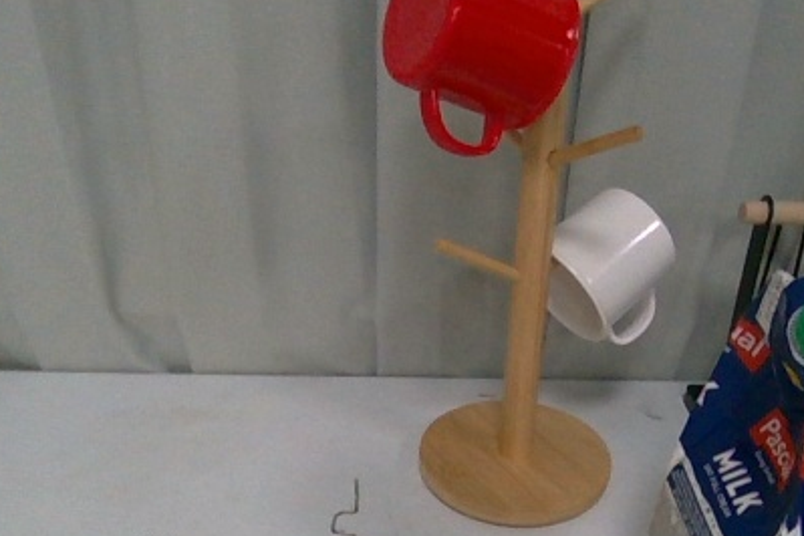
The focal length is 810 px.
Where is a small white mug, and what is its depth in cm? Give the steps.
Position in the image: (611, 248)
Opposite edges: (582, 335), (634, 193)
Size in pixels = √((634 − 582)² + (335 − 193)²) = 151 px
Actual size ≈ 9.0 cm
Depth = focal length × actual size ÷ size in pixels = 810 × 9.0 ÷ 151 = 48.3 cm
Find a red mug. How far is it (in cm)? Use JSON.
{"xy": [482, 31], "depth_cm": 34.2}
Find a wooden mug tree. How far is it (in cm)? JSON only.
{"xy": [512, 460], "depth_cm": 51.6}
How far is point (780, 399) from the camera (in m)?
0.316
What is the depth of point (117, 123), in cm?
49.6
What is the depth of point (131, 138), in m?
0.502
